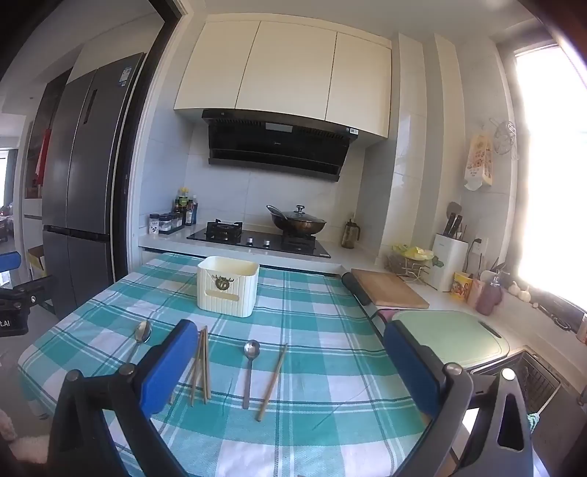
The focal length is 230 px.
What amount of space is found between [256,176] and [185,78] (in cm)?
84.8

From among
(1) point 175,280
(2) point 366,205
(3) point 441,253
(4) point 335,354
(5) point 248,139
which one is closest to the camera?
(4) point 335,354

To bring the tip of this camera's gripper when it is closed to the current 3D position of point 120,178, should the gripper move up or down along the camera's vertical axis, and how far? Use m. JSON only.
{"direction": "up", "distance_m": 0.401}

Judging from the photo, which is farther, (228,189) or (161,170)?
(228,189)

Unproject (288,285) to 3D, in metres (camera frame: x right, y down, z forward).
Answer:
(-0.004, 0.120, 0.871)

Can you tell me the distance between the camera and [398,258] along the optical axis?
1.012 m

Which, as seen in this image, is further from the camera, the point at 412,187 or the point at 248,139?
the point at 248,139

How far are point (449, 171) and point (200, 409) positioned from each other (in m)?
1.303

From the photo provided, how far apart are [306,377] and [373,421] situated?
165 millimetres

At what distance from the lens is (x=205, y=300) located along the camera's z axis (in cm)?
59.0

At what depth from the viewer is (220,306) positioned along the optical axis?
592 millimetres

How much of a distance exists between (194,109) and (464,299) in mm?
1686

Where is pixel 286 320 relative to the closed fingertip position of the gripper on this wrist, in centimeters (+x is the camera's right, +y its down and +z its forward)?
(-1.0, 15.1, 48.8)

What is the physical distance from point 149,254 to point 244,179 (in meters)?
0.813

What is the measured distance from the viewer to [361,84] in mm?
1002

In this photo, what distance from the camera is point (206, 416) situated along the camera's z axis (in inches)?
10.72

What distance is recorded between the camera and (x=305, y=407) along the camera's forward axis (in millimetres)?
331

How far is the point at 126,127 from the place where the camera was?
749mm

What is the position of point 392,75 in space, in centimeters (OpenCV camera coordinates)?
(64.4, -112.1, 96.5)

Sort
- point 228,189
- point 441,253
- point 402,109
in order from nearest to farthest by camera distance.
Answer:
point 441,253, point 402,109, point 228,189

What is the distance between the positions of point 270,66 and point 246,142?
51.3cm

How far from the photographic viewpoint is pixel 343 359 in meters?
0.474

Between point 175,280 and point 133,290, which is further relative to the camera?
point 175,280

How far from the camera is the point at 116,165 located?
795 millimetres

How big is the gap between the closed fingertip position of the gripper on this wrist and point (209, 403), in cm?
30.6

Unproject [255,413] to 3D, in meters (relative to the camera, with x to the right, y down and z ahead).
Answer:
(-0.057, 0.263, 0.303)

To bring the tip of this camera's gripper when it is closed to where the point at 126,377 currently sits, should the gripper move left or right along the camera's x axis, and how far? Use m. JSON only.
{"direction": "left", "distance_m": 0.063}
